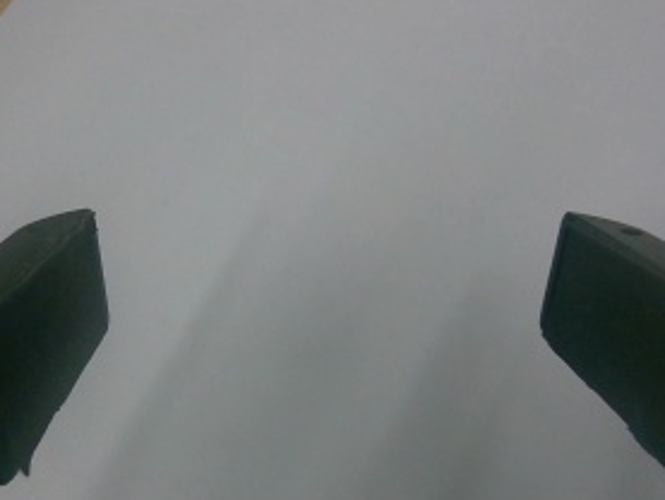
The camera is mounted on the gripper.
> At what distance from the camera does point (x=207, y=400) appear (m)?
0.18 m.
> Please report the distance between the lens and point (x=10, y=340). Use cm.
7 cm.
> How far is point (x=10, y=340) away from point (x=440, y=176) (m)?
0.15 m.
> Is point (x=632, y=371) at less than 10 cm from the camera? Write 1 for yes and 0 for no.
1
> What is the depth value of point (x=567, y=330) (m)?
0.09 m.
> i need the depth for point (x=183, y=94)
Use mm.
246 mm.
